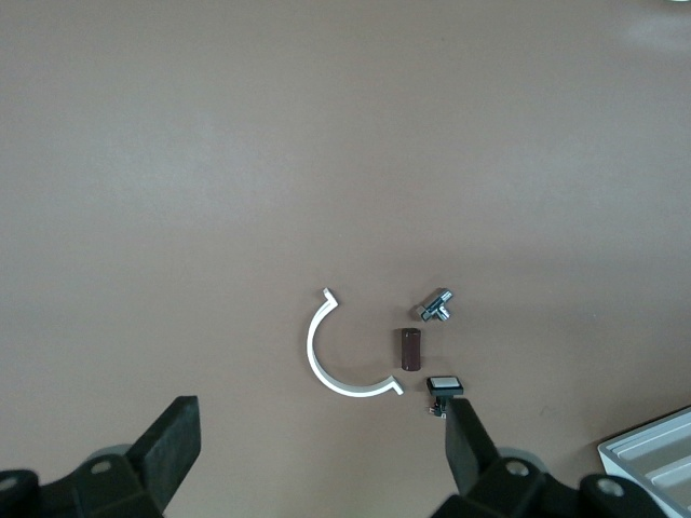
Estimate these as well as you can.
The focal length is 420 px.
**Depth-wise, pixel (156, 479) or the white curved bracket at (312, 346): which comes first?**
Pixel (156, 479)

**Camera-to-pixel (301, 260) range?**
About 24.8 inches

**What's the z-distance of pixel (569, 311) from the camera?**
About 26.2 inches

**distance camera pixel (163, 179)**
About 23.8 inches

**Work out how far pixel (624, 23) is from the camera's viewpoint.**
About 24.2 inches

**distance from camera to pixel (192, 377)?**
About 25.4 inches

